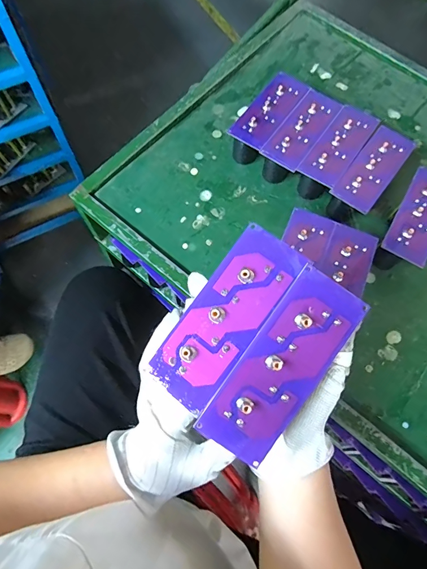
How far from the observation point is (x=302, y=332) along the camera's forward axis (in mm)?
257

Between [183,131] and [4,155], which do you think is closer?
[183,131]

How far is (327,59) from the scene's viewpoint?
631mm

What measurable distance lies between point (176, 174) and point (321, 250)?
240mm

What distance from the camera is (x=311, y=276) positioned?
256 millimetres

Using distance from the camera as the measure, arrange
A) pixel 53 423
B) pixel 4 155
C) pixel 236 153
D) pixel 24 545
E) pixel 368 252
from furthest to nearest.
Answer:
pixel 4 155 → pixel 236 153 → pixel 53 423 → pixel 368 252 → pixel 24 545

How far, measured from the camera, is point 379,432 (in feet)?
1.339

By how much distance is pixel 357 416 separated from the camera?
0.415 meters

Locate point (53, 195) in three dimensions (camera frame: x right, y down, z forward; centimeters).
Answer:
(-47.8, -26.5, 110.5)

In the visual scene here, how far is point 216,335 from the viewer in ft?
0.882

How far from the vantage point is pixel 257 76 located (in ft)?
1.993

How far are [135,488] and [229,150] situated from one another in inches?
18.06

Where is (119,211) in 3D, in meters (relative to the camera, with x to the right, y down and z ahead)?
(-0.130, -0.101, 0.510)

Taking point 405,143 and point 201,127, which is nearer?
point 405,143

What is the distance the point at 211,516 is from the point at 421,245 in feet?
1.326

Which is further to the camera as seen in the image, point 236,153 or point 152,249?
point 236,153

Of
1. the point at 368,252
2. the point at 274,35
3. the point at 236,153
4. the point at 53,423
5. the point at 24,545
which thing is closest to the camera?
the point at 24,545

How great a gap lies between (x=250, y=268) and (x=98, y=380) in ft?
1.145

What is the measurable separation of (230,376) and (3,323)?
49.58 inches

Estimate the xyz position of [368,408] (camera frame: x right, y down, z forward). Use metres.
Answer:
(0.178, 0.143, 0.425)

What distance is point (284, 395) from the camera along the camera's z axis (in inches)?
10.12

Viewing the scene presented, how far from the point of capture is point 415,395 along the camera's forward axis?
435 millimetres

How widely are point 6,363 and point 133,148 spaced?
0.724 metres
